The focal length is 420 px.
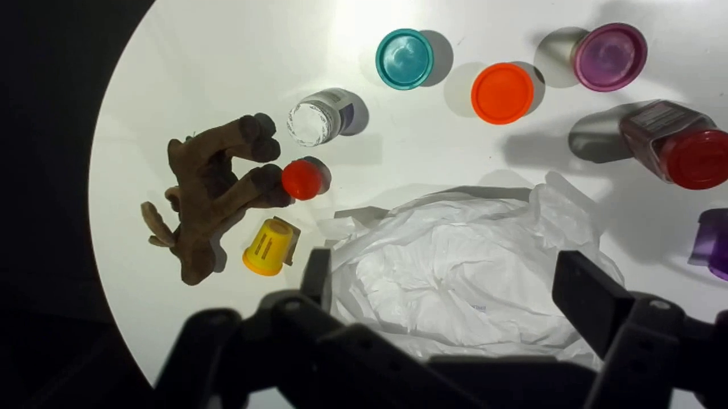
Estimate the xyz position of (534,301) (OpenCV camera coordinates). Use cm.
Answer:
(19.1, 10.7, 47.2)

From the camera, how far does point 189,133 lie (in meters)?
0.504

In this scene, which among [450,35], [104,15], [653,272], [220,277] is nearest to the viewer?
[450,35]

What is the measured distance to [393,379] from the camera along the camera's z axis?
0.081m

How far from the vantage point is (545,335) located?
1.511 ft

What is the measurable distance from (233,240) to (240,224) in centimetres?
2.9

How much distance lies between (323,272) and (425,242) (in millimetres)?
341

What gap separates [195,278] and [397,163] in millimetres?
292

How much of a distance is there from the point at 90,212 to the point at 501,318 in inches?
22.46

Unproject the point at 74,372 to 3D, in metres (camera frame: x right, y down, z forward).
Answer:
(-1.049, 0.600, 1.507)

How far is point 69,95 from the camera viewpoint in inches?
56.71

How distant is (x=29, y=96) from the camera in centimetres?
147.8

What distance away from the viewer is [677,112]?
0.335 meters

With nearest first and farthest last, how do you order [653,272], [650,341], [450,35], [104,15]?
1. [650,341]
2. [450,35]
3. [653,272]
4. [104,15]

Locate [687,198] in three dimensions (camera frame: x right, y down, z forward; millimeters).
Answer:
(310, -8, 403)

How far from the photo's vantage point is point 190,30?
0.452m

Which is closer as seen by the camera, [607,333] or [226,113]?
[607,333]

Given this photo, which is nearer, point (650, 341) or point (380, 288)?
point (650, 341)

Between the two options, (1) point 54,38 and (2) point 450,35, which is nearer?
(2) point 450,35

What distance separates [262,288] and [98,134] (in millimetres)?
290

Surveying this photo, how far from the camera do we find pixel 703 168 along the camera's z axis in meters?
0.296

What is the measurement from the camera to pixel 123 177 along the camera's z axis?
1.826 ft

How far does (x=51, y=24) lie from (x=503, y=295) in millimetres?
1610
